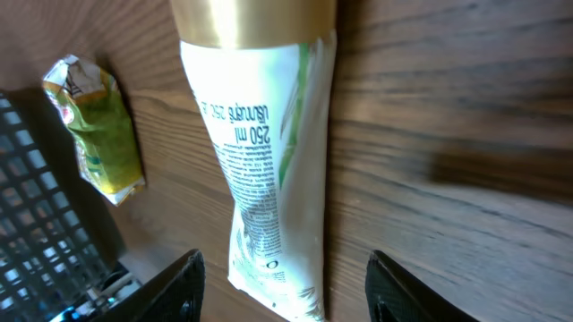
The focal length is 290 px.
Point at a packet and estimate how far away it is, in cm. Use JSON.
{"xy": [81, 88], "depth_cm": 21.2}
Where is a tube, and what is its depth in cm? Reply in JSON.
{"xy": [260, 43], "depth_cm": 7.3}
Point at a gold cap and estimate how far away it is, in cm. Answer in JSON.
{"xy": [219, 23], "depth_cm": 7.1}
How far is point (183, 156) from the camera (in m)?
0.22
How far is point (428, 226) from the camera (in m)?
0.11
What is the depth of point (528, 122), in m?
0.08
